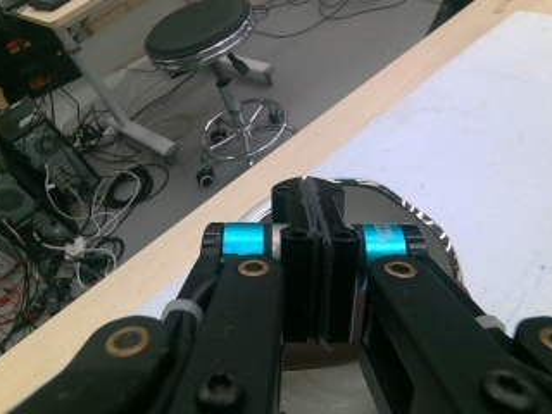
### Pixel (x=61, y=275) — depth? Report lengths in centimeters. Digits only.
127.3

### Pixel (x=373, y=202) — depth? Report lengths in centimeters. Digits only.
20.7

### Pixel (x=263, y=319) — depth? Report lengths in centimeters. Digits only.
6.1

